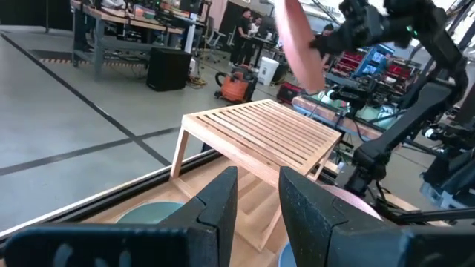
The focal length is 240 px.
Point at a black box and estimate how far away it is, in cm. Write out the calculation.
Pixel: (168, 67)
Endpoints: (165, 90), (172, 49)
Size in pixels = sqrt((172 - 165)^2 + (90 - 49)^2) = 42 px
Actual size ≈ 59.5 cm
Depth = focal length * actual size / size in pixels = 240 * 59.5 / 42 = 340.0 cm
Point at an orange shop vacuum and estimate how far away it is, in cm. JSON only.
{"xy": [238, 85], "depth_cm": 362.5}
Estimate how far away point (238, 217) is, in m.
0.511
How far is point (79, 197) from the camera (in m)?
1.475
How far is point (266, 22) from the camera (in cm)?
494.8
